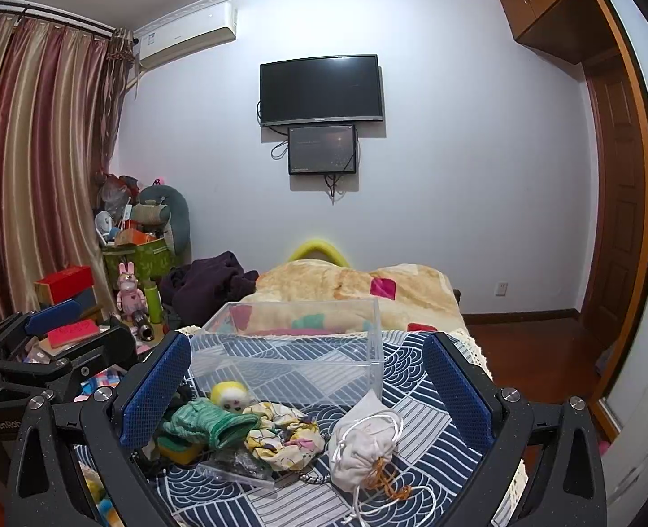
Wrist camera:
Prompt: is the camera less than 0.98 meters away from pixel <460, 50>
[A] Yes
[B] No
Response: B

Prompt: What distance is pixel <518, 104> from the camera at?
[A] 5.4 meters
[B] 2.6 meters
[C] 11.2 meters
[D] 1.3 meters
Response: D

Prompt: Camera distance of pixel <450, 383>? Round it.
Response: 0.1 meters

